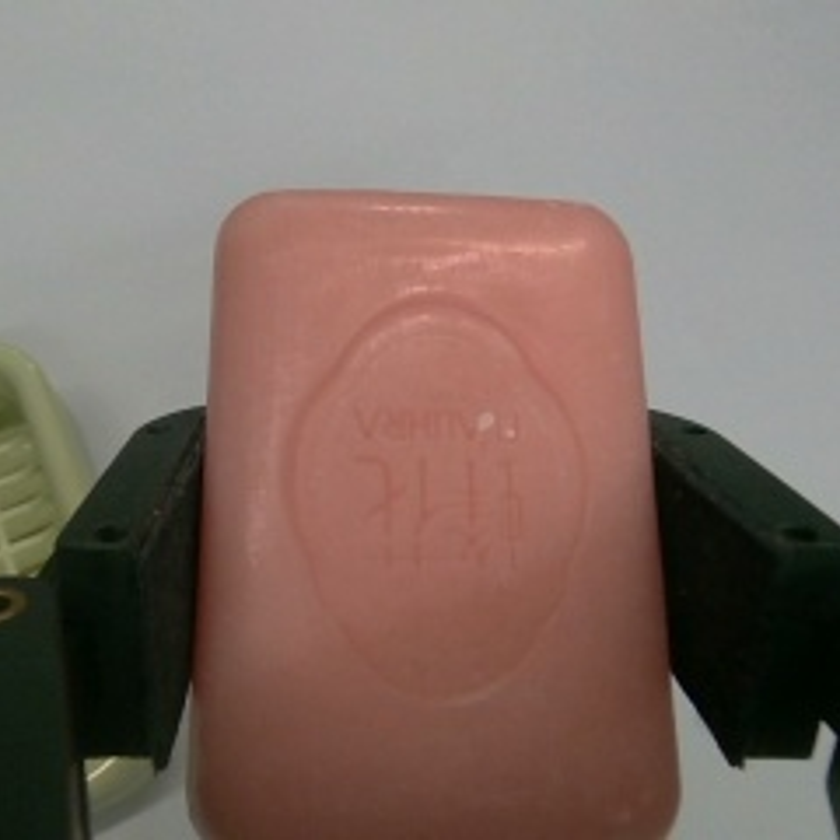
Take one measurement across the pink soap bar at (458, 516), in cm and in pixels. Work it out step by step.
True span ≈ 4.5 cm
Edges: (204, 516), (652, 516)
Span in the image = 652 - 204 = 448 px
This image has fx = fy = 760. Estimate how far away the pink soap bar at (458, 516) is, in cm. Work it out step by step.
Depth = focal length · true span / span in the image = 760 · 4.5 / 448 = 7.6 cm
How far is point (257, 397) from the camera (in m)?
0.076
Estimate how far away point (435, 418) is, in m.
0.075
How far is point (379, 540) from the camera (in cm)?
7.2
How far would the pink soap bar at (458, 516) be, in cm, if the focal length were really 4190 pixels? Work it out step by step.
Depth = focal length · true span / span in the image = 4190 · 4.5 / 448 = 42.1 cm
